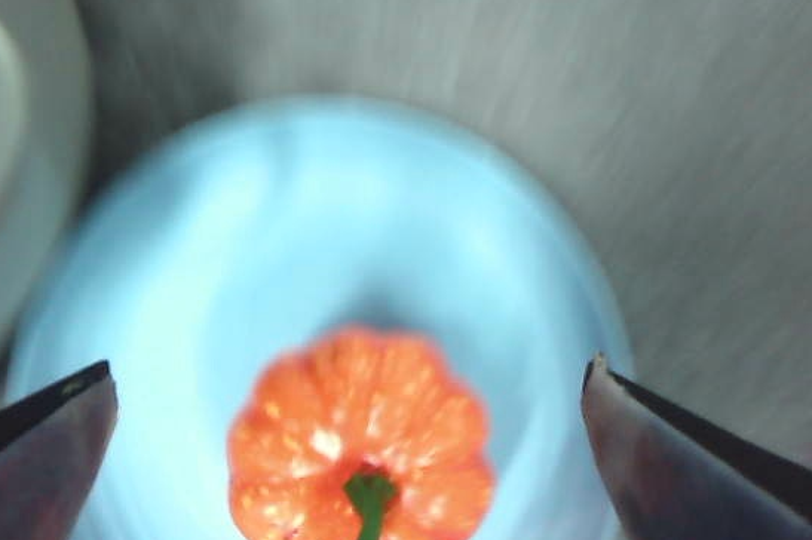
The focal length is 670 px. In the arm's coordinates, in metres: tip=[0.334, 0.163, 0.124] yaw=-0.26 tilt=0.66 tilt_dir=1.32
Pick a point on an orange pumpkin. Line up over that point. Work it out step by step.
Orange pumpkin: at (358, 476)
Where the gripper would land: (350, 399)
Gap right in the picture ≈ 0.002 m
Gap up in the picture ≈ -0.021 m
Picture right, in the arm's axes = (cos(yaw), sin(yaw)) = (cos(-0.26), sin(-0.26)) = (0.966, -0.257)
Picture up, in the arm's axes = (-sin(yaw), cos(yaw)) = (0.257, 0.966)
Move = gap right · picture right + gap up · picture up = 0.002 · (0.966, -0.257) + (-0.021) · (0.257, 0.966) = (-0.003, -0.021) m
New position = tip + move = (0.334, 0.163) + (-0.003, -0.021) = (0.331, 0.142) m
Distance to move = √((-0.003)² + (-0.021)²) = 0.021 m
Lined up to begin with (within 0.02 m)? 0.021 ≥ 0.02, so no
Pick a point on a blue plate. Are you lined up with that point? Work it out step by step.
Blue plate: at (312, 238)
Where the gripper would land: (350, 399)
Gap right in the picture ≈ -0.015 m
Gap up in the picture ≈ 0.063 m
Picture right, in the arm's axes = (cos(yaw), sin(yaw)) = (cos(-0.26), sin(-0.26)) = (0.966, -0.257)
Picture up, in the arm's axes = (-sin(yaw), cos(yaw)) = (0.257, 0.966)
Move = gap right · picture right + gap up · picture up = -0.015 · (0.966, -0.257) + 0.063 · (0.257, 0.966) = (0.002, 0.065) m
New position = tip + move = (0.334, 0.163) + (0.002, 0.065) = (0.336, 0.228) m
Distance to move = √(0.002² + 0.065²) = 0.065 m
Lined up (within 0.02 m)? 0.065 ≥ 0.02, so no
